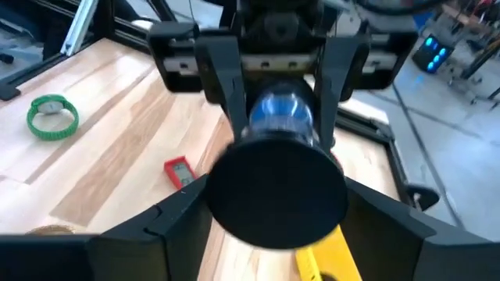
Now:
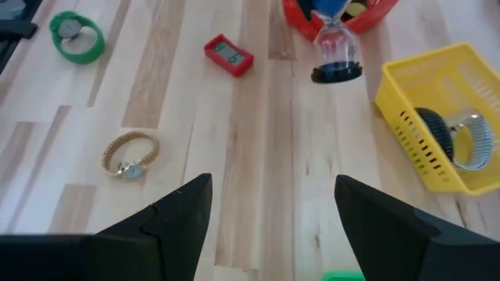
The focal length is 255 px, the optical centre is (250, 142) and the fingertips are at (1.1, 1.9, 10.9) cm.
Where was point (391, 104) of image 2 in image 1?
[307, 267]
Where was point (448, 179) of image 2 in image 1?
out of view
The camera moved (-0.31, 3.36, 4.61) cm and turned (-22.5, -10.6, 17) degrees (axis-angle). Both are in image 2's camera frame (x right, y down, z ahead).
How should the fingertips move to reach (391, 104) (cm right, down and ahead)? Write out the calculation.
Match in image 1: (307, 267)
Lens distortion: small
With the camera's turn undone = (307, 267) rotated by (22.5, 10.6, -17) degrees = (371, 136)
Shift in y = 136 - 104 = 32 px
Pixels from centre = 136 - 142 = -6 px
Depth = (focal length * move down - pixels from centre * move ahead) / shift = (255 * 3.36 - (-6) * 4.61) / 32 = (856.8 - (-27.66)) / 32 = 884.46 / 32 = 27.6 cm
Right of the camera: about 15.4 cm
Down from the camera: about -4.2 cm
Offset = (right, down, depth) - fingertips = (15.4, -4.2, 27.6) - (1.1, 1.9, 10.9) = (14.3, -6.1, 16.7) cm
Between the fingers? no
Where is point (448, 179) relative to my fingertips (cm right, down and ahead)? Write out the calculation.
Match in image 1: out of view, so can't triangulate
Estimated depth: about 23.6 cm
Right of the camera: about 18.6 cm
Down from the camera: about 3.5 cm
Offset = (right, down, depth) - fingertips = (18.6, 3.5, 23.6) - (1.1, 1.9, 10.9) = (17.5, 1.6, 12.7) cm
Between the fingers? no
